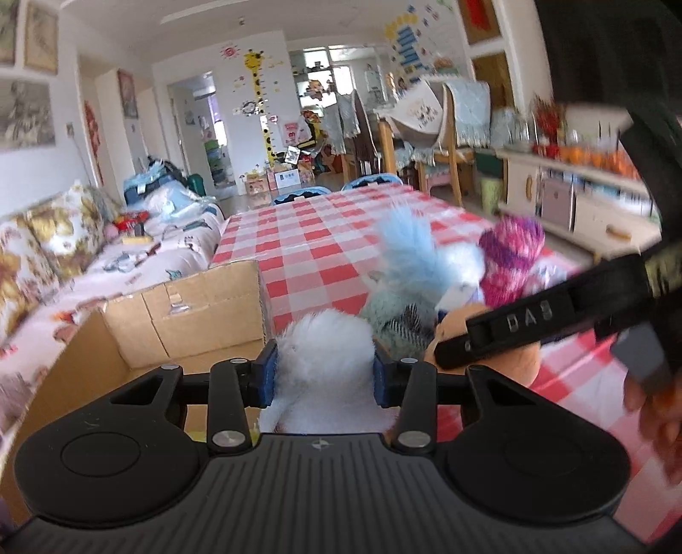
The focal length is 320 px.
- Could you check if the cardboard box at x=171, y=324 is closer to the camera than 20 cm? Return a boolean.
- False
- What's the range from the camera to the white fluffy toy at x=326, y=362? (Unit: cm)
- About 11.8 cm
- distance from camera to the surface at x=467, y=67? (Unit: cm)
- About 176.2 cm
- Please tell me the depth of the surface at x=180, y=151 as seen from the camera. (Unit: cm)
- About 378.2 cm
